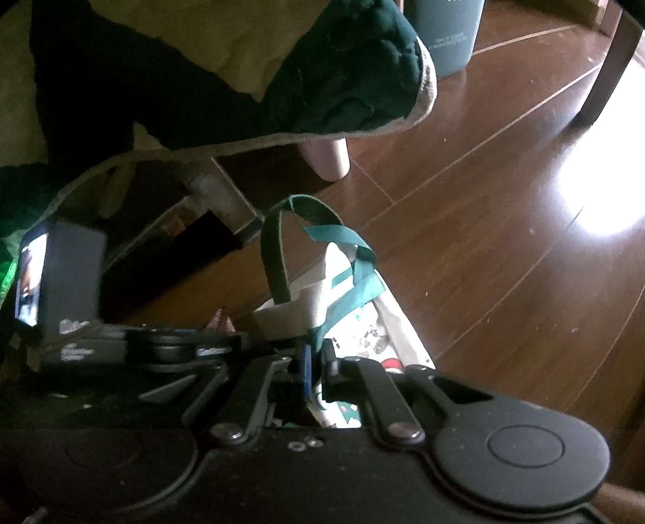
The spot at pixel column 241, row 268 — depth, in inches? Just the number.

12.1

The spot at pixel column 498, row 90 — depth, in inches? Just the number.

12.4

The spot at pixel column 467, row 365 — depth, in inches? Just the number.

9.4

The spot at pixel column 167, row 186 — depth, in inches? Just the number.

8.5

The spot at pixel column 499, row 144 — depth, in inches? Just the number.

11.5

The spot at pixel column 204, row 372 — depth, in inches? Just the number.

3.3

